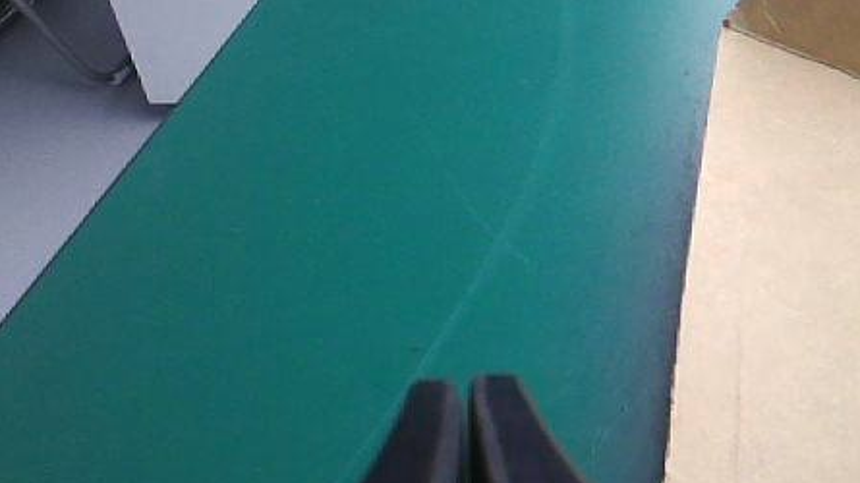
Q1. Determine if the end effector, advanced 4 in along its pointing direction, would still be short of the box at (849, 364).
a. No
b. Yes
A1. b.

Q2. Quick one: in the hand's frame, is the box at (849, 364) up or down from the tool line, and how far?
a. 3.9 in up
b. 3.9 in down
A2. b.

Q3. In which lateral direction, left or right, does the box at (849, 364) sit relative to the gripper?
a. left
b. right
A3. b.

